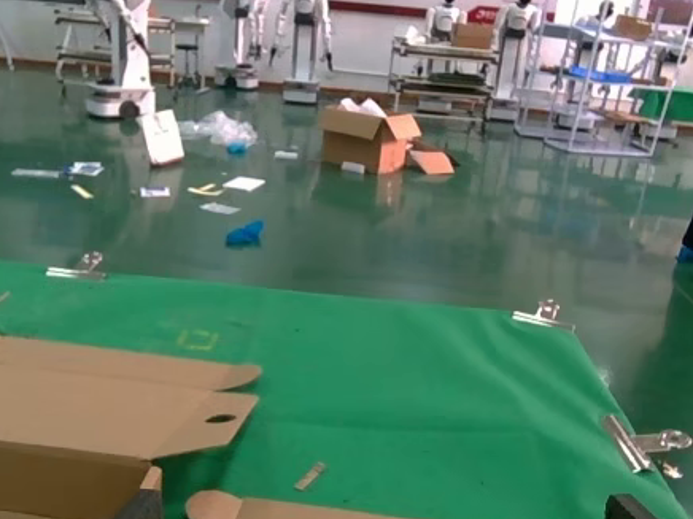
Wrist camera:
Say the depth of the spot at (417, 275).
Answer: Roughly 115.6 inches from the viewpoint.
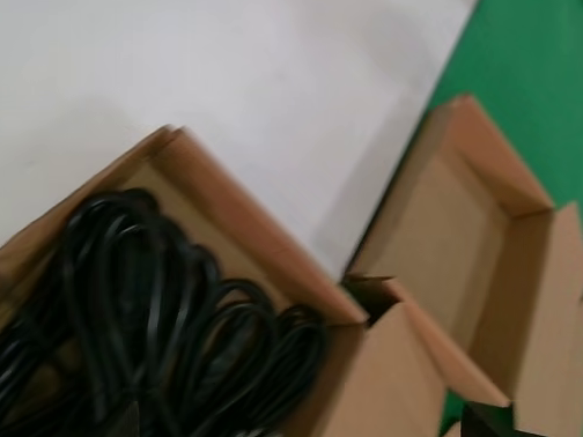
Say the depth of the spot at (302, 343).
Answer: Roughly 12.4 inches from the viewpoint.
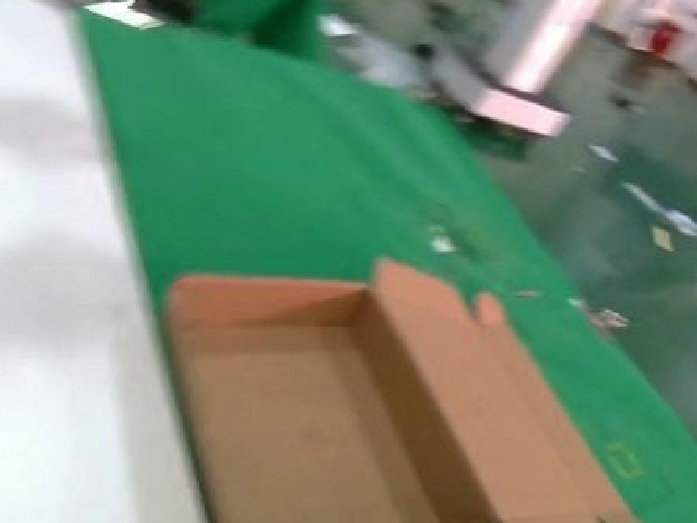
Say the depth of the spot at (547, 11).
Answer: Roughly 120.0 inches from the viewpoint.
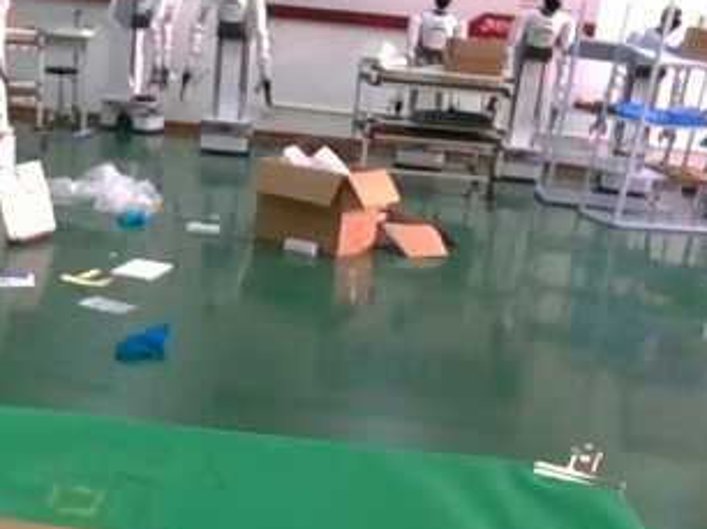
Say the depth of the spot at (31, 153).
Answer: Roughly 222.1 inches from the viewpoint.
